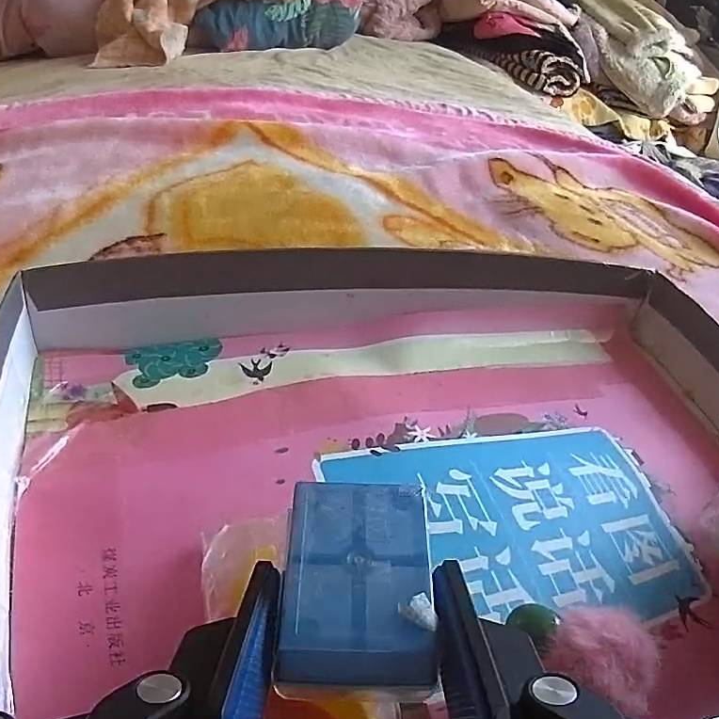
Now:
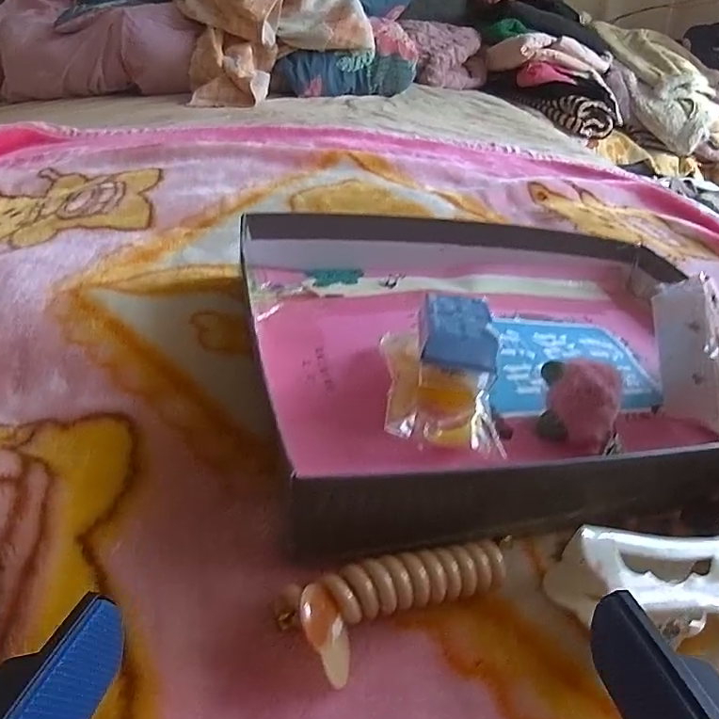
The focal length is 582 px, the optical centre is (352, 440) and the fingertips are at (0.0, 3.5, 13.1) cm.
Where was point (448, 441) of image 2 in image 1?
out of view
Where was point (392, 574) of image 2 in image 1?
out of view
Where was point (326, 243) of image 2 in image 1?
[161, 303]
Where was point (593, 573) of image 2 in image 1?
out of view
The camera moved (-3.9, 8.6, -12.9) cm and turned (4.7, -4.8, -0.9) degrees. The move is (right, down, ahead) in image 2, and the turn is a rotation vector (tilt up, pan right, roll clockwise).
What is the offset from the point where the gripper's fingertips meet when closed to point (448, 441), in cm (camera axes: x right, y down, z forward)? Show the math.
Same point in image 1: out of view, so can't triangulate
Depth by eye ≈ 22.3 cm
Right of the camera = (x − centre x) × depth ÷ focal length = (448 − 352) × 22.3 ÷ 582 = 3.7 cm
Down from the camera = (y − centre y) × depth ÷ focal length = (441 − 440) × 22.3 ÷ 582 = 0.0 cm
From the fingertips = (right, down, depth) − fingertips = (3.7, 0.0, 22.3) − (0.0, 3.5, 13.1) = (3.7, -3.5, 9.2) cm
Between the fingers? no
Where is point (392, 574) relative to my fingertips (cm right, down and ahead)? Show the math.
Same point in image 1: out of view, so can't triangulate
Depth by eye ≈ 17.1 cm
Right of the camera = (x − centre x) × depth ÷ focal length = (392 − 352) × 17.1 ÷ 582 = 1.2 cm
Down from the camera = (y − centre y) × depth ÷ focal length = (574 − 440) × 17.1 ÷ 582 = 3.9 cm
From the fingertips = (right, down, depth) − fingertips = (1.2, 3.9, 17.1) − (0.0, 3.5, 13.1) = (1.2, 0.4, 4.0) cm
Between the fingers? no
